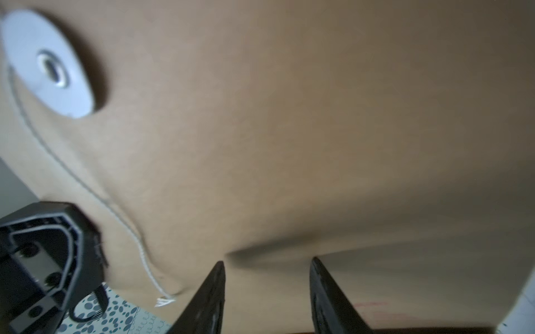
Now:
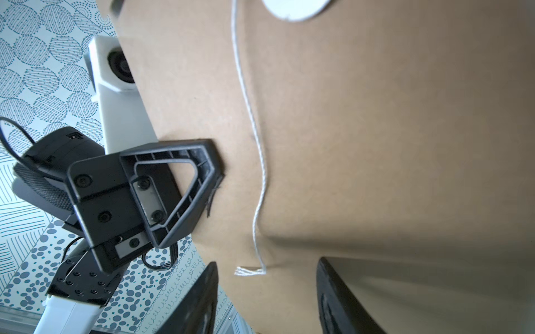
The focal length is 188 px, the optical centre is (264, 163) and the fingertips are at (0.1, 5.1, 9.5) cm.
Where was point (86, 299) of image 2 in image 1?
out of view
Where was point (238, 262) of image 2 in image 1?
[156, 294]
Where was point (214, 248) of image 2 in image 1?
[131, 289]
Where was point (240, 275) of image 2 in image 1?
[160, 306]
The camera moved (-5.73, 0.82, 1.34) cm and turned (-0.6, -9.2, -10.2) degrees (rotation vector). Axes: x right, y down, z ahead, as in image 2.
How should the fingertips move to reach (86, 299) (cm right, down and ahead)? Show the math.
Same point in image 1: out of view, so can't triangulate
Depth by eye ≈ 19.1 cm
Right of the camera ≈ -18.2 cm
Down from the camera ≈ 13.0 cm
Offset = (right, down, depth) - fingertips = (-18.2, 13.0, 19.1) - (0.1, 5.1, 9.5) = (-18.3, 7.9, 9.6) cm
Would closing now pinch that exact spot? no
